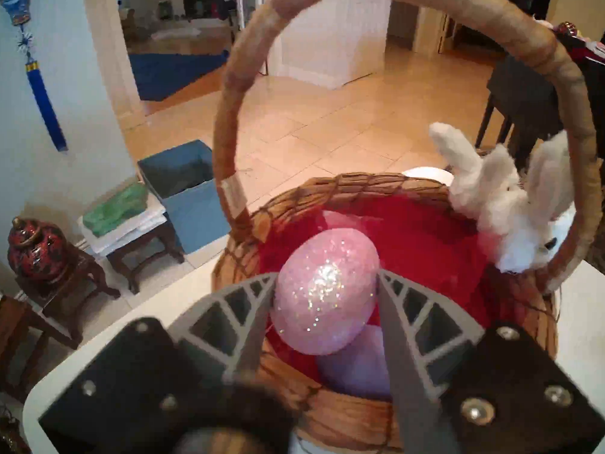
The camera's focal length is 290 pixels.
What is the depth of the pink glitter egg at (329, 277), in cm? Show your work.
Physical size ≈ 5.4 cm
Opposite edges: (313, 355), (340, 228)
Apparent size = √((340 − 313)² + (355 − 228)²) = 130 px
Depth = focal length × physical size ÷ apparent size = 290 × 5.4 ÷ 130 = 12.0 cm
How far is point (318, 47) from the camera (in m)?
2.900
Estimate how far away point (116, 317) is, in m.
1.023
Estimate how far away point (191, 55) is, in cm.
396.6
